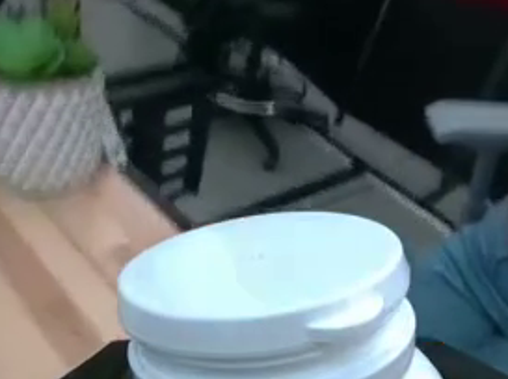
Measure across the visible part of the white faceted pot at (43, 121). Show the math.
Physical size ≈ 12.2 cm
Opposite edges: (47, 82), (47, 194)
Size in pixels = 194 - 82 = 112 px
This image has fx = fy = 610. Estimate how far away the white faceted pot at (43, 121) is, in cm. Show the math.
Distance from the camera = focal length × physical size / size in pixels = 610 × 12.2 / 112 = 66.4 cm
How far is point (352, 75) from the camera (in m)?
2.848
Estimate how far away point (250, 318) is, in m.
0.070
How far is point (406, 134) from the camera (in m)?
2.778
